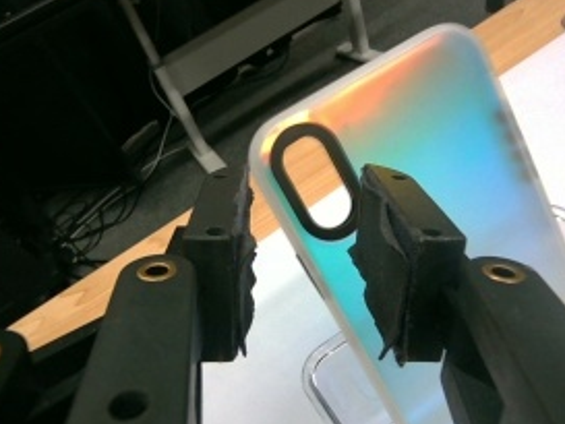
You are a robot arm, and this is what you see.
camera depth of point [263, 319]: 24.5 centimeters
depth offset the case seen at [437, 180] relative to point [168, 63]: -139.3 centimeters
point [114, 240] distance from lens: 154.3 centimeters
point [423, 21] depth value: 187.8 centimeters
